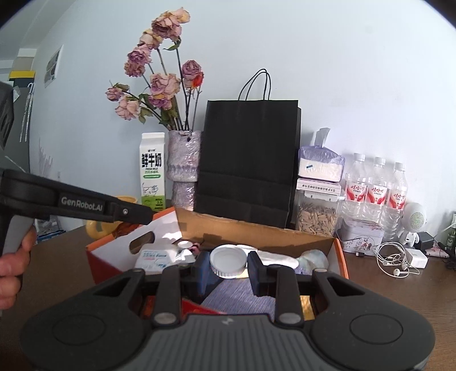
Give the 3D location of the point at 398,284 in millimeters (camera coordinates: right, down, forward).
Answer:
(328, 151, 290)

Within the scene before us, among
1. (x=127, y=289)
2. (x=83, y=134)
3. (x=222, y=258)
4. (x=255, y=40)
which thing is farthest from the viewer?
(x=83, y=134)

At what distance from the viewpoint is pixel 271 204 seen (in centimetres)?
50.5

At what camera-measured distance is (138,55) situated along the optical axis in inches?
15.69

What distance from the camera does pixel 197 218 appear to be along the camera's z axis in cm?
42.0

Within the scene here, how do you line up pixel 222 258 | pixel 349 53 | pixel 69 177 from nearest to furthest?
1. pixel 222 258
2. pixel 349 53
3. pixel 69 177

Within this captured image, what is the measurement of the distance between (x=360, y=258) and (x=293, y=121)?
0.340 m

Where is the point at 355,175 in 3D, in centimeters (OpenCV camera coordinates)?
(32.7, -7.7, 47.6)

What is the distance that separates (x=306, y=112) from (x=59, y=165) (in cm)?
161.2

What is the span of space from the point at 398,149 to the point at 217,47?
25.01 inches

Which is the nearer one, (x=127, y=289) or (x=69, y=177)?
(x=127, y=289)

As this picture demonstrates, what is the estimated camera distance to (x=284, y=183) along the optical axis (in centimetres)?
47.7

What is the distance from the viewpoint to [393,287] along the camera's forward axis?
28.3 cm

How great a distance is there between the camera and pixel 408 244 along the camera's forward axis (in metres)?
0.423

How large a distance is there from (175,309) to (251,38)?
2.350ft

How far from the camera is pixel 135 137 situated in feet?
2.585

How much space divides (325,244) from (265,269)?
0.279 m

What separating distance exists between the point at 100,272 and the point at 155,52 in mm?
797

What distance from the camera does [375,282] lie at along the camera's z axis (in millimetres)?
307

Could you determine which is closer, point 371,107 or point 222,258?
point 222,258

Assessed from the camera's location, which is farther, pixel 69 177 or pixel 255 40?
pixel 69 177

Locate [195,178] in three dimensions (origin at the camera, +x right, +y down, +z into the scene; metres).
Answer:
(-0.093, -0.075, 0.590)

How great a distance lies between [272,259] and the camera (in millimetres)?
263
